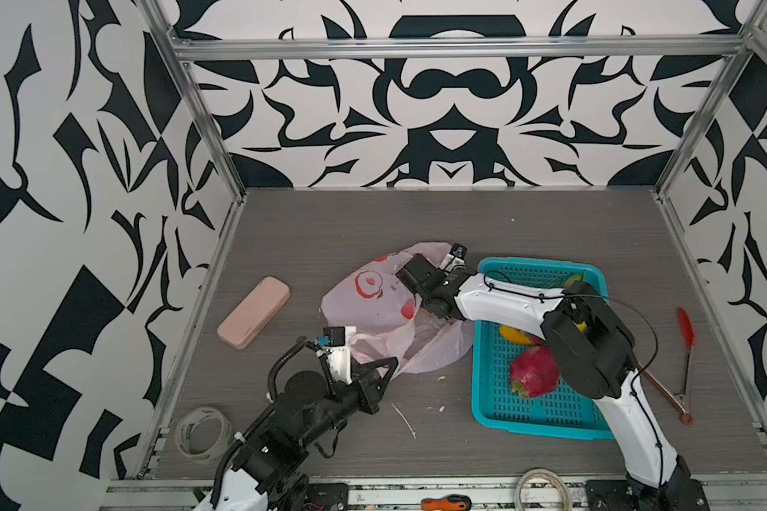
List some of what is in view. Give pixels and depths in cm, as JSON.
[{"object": "pink case", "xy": [269, 295], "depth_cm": 99.1}, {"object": "tape roll left side", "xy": [192, 416], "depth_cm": 81.4}]
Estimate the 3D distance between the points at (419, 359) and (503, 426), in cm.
18.7
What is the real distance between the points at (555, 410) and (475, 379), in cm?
18.9
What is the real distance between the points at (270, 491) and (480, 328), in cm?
43.8
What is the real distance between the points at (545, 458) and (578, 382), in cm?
30.9
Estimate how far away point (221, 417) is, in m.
0.813
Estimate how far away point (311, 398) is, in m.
0.608
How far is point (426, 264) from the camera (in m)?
0.795
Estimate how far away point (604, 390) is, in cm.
56.0
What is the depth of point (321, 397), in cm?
61.8
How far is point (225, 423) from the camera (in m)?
0.810
